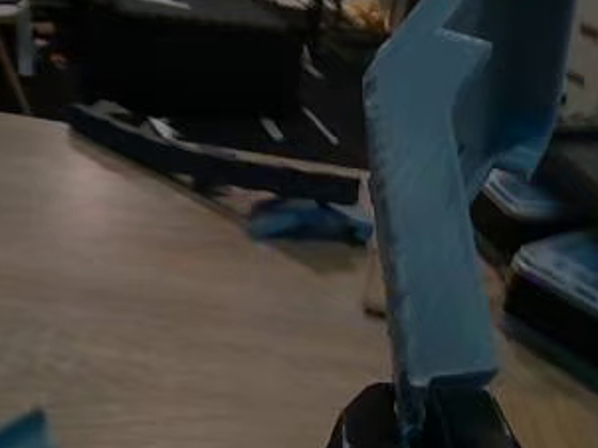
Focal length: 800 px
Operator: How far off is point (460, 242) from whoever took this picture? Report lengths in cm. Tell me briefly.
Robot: From the lens, point (460, 242) is about 10.6 cm away.
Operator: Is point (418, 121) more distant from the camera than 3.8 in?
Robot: Yes
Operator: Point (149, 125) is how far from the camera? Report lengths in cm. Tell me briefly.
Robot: Looking through the camera, point (149, 125) is about 60.0 cm away.
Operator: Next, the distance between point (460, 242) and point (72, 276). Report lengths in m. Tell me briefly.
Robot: From point (460, 242) to point (72, 276) it is 0.358 m.
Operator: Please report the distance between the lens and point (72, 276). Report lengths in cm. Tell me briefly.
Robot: The z-distance from the camera to point (72, 276) is 43.3 cm.
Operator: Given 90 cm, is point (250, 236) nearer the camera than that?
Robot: Yes
